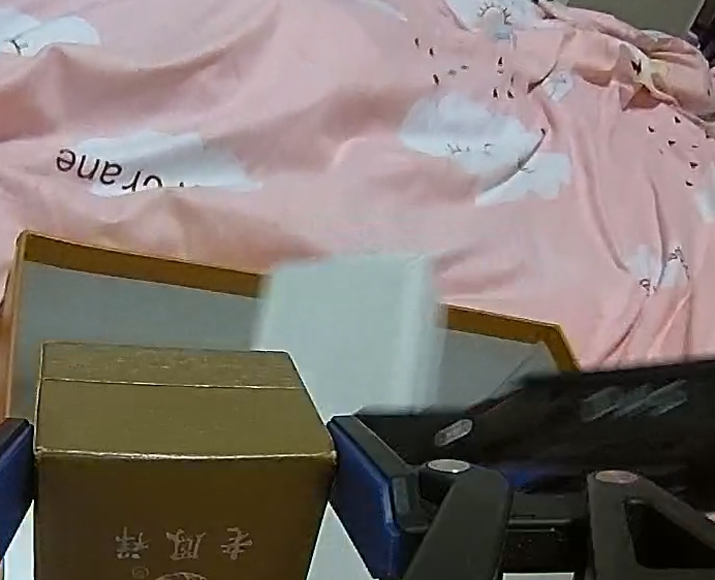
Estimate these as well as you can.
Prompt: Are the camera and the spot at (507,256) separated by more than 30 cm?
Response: yep

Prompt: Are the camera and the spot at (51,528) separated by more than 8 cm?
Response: yep

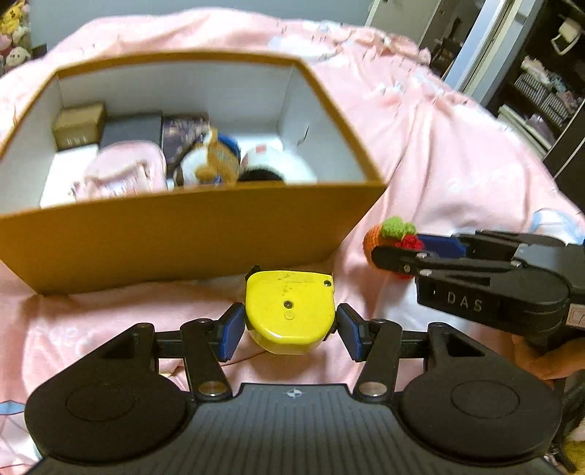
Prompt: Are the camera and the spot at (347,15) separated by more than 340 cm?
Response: nope

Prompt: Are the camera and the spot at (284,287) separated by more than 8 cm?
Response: yep

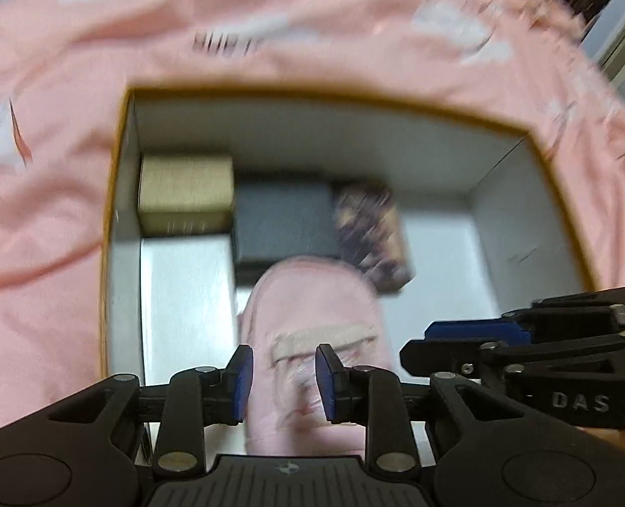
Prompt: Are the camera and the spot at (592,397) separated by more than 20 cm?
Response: nope

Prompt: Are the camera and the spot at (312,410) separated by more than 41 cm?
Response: nope

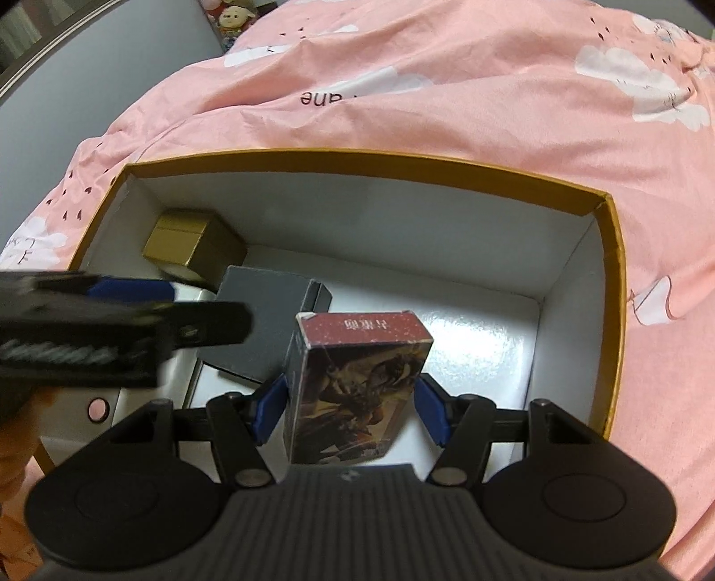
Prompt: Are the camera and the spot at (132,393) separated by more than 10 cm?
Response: yep

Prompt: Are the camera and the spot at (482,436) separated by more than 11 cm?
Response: nope

